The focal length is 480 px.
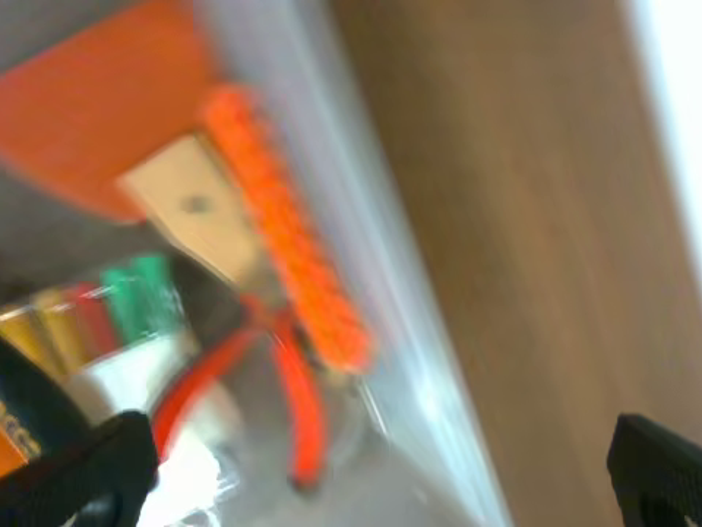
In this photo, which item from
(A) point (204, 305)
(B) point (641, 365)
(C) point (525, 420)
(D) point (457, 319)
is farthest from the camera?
(B) point (641, 365)

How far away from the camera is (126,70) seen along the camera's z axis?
0.629 feet

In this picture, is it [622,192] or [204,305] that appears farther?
[622,192]

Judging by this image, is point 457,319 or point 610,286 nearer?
point 457,319

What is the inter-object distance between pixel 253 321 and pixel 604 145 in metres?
0.23

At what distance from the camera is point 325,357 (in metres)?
0.20

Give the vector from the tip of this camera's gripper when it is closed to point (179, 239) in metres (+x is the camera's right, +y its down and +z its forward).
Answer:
(-0.075, -0.044, 0.103)

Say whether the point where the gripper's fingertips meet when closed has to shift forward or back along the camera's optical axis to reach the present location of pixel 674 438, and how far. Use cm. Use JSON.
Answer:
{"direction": "back", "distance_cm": 1.9}

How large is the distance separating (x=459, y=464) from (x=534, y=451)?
54mm

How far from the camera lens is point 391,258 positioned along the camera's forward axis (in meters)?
0.25

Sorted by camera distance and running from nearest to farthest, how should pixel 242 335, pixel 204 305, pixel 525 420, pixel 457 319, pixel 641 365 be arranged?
pixel 242 335
pixel 204 305
pixel 457 319
pixel 525 420
pixel 641 365

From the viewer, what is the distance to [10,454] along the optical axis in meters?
0.18

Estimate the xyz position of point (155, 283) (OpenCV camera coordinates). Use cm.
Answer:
(-8.3, 0.8, 20.6)

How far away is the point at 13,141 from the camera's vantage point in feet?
0.62

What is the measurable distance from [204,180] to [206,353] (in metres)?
0.07

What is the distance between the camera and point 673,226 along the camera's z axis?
1.010 ft

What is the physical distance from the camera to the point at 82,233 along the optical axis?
20.5 cm

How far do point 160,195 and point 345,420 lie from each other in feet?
0.48

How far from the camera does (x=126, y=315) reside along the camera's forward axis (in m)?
0.21

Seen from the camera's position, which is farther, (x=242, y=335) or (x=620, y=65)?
(x=620, y=65)

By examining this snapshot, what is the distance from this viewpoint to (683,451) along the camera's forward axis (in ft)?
0.23

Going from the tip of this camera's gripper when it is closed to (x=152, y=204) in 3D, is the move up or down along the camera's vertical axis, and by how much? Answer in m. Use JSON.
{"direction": "up", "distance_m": 0.058}

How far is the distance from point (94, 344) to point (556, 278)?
24.7cm

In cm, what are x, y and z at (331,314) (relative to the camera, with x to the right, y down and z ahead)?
(-0.8, 2.1, 19.5)

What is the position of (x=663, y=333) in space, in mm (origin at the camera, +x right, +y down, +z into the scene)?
(218, 48, 317)

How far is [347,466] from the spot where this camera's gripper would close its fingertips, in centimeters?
17.8
